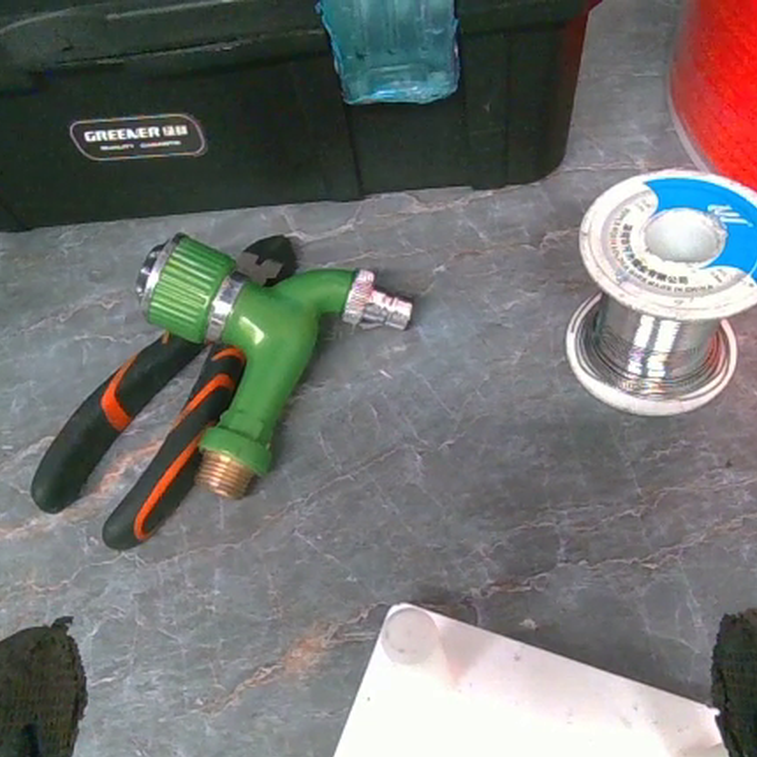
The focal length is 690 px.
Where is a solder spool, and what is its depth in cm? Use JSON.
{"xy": [683, 247], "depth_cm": 22.2}
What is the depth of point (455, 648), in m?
0.214
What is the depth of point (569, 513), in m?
0.246
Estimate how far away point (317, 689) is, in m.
0.228
